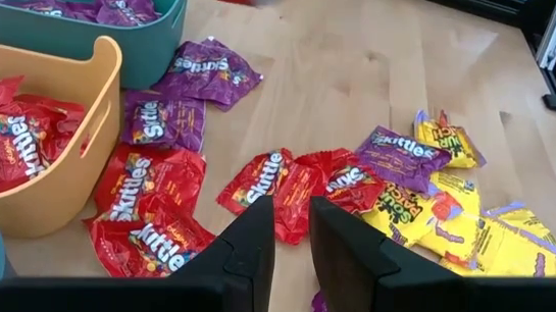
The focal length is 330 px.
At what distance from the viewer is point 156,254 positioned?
0.21 m

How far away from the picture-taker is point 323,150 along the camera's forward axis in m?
0.32

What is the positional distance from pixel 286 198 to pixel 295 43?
0.23m

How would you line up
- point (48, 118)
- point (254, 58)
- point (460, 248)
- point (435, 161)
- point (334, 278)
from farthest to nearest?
point (254, 58), point (435, 161), point (460, 248), point (48, 118), point (334, 278)

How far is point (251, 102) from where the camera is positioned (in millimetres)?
334

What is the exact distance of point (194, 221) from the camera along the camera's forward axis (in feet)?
0.79

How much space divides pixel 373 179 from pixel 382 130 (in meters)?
0.08

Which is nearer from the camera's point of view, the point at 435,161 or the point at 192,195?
the point at 192,195

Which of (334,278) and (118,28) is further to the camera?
(118,28)

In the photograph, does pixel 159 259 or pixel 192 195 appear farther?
pixel 192 195

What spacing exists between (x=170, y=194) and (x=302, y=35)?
0.918 ft

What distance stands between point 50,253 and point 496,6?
69.8 cm

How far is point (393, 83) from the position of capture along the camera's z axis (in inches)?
15.87

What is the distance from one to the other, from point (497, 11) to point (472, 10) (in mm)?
39

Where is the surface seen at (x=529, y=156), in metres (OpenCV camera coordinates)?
(0.278, 0.001, 0.372)

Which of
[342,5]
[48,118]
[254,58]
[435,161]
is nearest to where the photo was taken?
[48,118]

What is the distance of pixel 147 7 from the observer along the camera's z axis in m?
0.34

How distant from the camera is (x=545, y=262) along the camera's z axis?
0.870ft

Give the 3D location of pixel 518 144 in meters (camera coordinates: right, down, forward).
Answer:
(0.272, -0.013, 0.381)

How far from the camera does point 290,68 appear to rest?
0.38 meters

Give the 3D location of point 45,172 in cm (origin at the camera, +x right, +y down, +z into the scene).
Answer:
(-11.8, 0.9, 16.2)

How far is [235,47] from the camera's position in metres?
0.38

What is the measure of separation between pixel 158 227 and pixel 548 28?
628 millimetres
